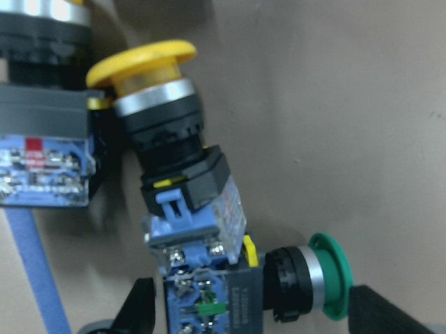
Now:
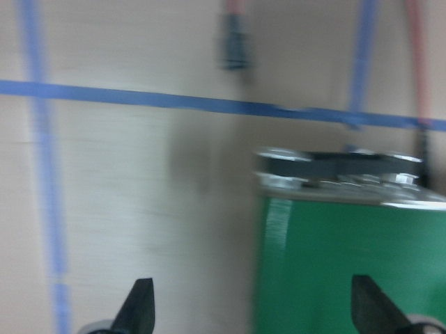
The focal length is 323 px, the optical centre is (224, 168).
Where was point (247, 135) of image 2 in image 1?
out of view
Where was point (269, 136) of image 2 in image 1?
out of view
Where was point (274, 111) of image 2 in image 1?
out of view
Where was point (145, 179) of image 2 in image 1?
out of view
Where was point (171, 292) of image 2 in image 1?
out of view
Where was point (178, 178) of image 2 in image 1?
out of view
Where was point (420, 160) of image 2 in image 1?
out of view
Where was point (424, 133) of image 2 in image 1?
out of view
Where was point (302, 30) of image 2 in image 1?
out of view
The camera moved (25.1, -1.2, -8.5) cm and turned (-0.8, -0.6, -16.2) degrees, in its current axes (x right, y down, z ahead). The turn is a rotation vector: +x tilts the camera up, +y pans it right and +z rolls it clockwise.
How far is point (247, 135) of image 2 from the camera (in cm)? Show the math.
Same point in image 1: out of view, so can't triangulate
Estimated depth ≈ 25.7 cm
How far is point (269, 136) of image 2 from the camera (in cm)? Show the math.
Same point in image 1: out of view, so can't triangulate
Estimated depth ≈ 26.0 cm
